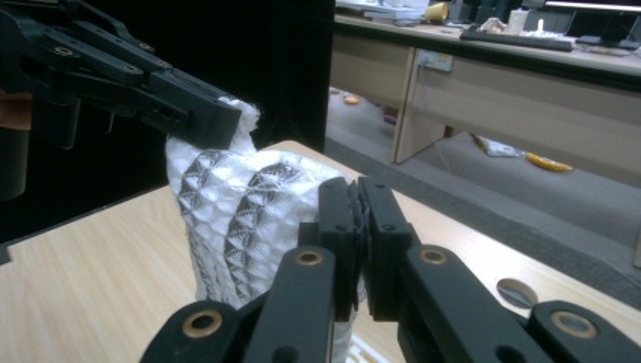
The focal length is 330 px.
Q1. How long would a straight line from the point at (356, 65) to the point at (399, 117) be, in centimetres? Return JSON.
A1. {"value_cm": 39.3}

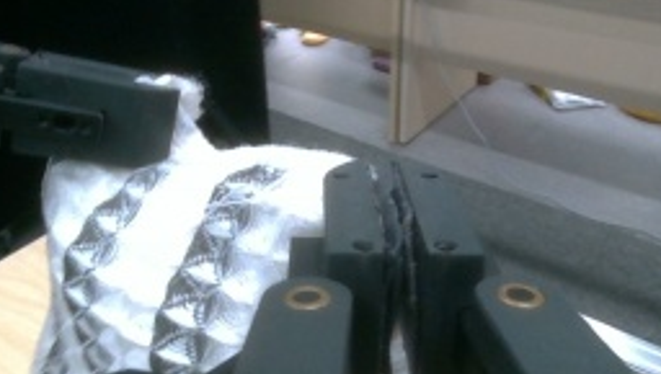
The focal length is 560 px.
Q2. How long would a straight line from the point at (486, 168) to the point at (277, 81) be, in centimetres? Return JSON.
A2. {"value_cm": 99.2}

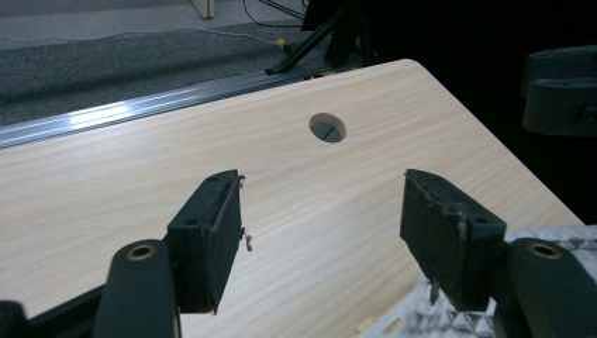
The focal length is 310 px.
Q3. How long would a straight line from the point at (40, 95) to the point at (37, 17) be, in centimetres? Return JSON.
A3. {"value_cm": 42.3}

